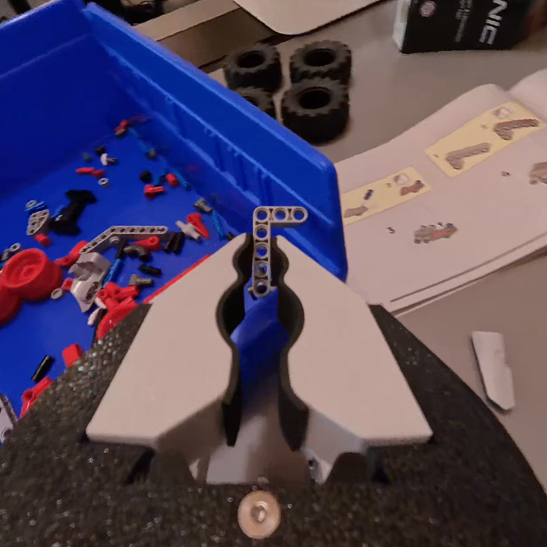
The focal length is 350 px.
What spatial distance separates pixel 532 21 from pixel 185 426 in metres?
0.417

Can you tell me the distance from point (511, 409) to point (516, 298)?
6.2 centimetres

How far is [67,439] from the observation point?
0.203ft

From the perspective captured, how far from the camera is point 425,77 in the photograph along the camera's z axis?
0.314 metres

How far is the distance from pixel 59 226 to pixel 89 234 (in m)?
0.025

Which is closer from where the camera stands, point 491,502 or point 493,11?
point 491,502

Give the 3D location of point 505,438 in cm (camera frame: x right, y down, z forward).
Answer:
(4.2, 3.0, 6.6)

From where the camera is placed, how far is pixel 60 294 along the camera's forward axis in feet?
0.766

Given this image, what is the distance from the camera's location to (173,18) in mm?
446

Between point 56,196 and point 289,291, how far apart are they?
27.8 centimetres

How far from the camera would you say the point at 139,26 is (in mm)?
449

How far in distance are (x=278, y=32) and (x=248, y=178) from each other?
0.297 metres

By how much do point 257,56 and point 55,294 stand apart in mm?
275

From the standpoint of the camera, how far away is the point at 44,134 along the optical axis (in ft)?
0.956

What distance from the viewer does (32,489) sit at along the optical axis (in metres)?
0.055

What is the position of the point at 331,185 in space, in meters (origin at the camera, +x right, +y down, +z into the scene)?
(0.020, -0.032, 0.128)

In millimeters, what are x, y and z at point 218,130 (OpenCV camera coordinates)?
(-30, -75, 181)

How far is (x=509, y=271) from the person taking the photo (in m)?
0.208

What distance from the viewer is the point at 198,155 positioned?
0.218 meters
